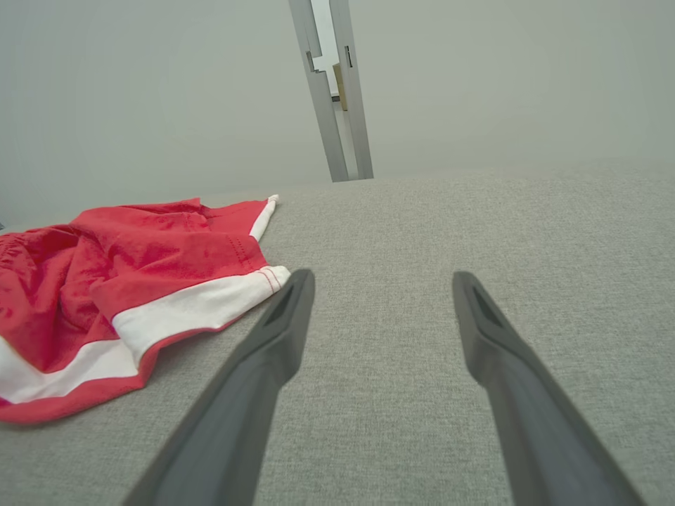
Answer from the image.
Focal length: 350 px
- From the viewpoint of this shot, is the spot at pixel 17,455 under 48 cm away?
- Yes.
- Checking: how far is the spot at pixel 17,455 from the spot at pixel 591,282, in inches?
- Approximately 15.0 in.
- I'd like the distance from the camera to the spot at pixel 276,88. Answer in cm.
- It's roughly 69.4 cm from the lens.
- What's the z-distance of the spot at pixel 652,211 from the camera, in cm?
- 27.6 cm.
